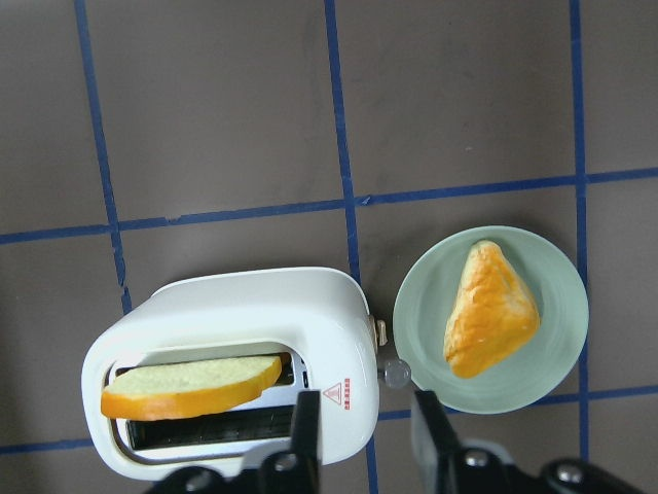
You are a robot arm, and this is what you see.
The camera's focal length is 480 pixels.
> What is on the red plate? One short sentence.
The plate is pale green, not red, and it holds a golden triangular pastry.
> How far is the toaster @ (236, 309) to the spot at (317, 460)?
That's roughly 254 mm.
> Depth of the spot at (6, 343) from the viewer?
Looks like 517 mm.
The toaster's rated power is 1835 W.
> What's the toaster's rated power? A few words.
1835 W
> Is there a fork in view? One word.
No
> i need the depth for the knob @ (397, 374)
The knob @ (397, 374) sits about 374 mm away.
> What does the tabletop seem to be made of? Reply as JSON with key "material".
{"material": "tile"}
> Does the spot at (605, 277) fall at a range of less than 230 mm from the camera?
no
